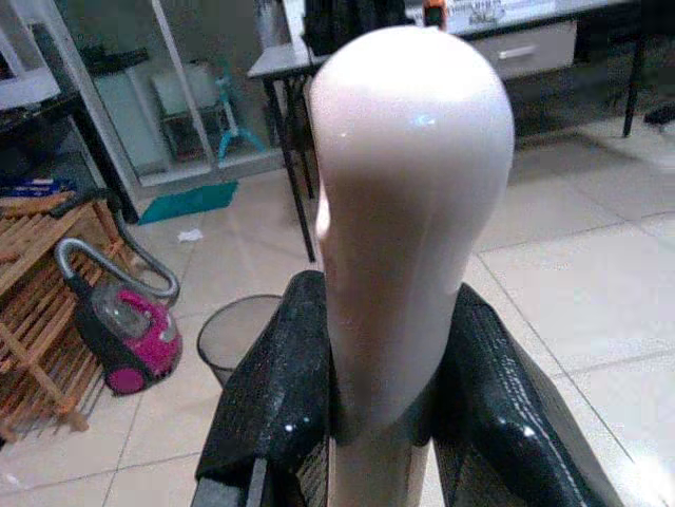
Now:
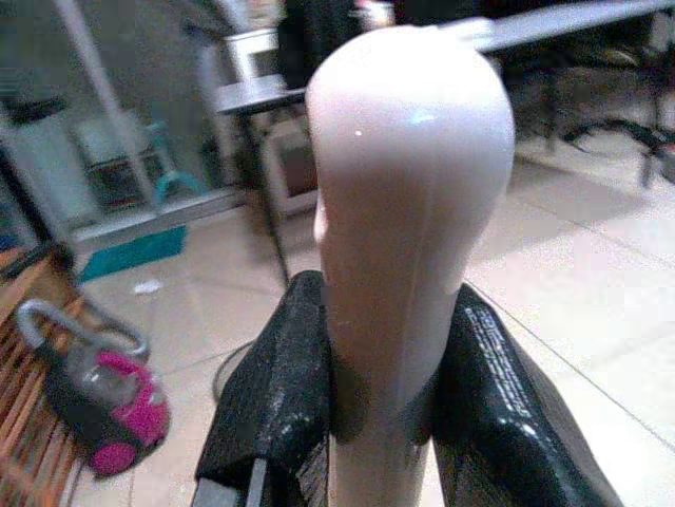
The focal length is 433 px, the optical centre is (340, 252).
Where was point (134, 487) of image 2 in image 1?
[140, 408]
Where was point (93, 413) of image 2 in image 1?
[109, 341]
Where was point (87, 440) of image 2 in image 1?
[104, 363]
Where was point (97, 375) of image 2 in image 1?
[117, 309]
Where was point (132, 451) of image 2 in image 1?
[141, 377]
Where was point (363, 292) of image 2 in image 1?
on the gripper
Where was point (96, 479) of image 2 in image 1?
[113, 394]
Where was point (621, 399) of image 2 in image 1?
[603, 414]
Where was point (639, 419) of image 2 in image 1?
[615, 438]
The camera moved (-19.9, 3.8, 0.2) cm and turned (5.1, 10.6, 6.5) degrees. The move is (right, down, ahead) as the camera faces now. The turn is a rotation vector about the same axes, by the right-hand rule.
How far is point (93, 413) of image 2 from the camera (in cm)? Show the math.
In image 1: (109, 341)
Lens distortion: small
Corrected for the turn = (109, 341) rotated by (-5.1, -10.6, -6.5) degrees = (1, 432)
Parallax in x = 1 - 93 = -92 px
Pixels from centre = 1 - 340 = -339 px
Depth = (focal length * move right - pixels from centre * move ahead) / parallax = (433 * (-19.9) - (-339) * 0.2) / (-92) = (-8616.7 - (-67.8)) / (-92) = -8548.9 / (-92) = 92.9 cm
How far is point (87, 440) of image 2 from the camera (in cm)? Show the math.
In image 1: (104, 363)
Lens distortion: small
Corrected for the turn = (104, 363) rotated by (-5.1, -10.6, -6.5) degrees = (-4, 459)
Parallax in x = -4 - 87 = -91 px
Pixels from centre = -4 - 340 = -344 px
Depth = (focal length * move right - pixels from centre * move ahead) / parallax = (433 * (-19.9) - (-344) * 0.2) / (-91) = (-8616.7 - (-68.8)) / (-91) = -8547.9 / (-91) = 93.9 cm
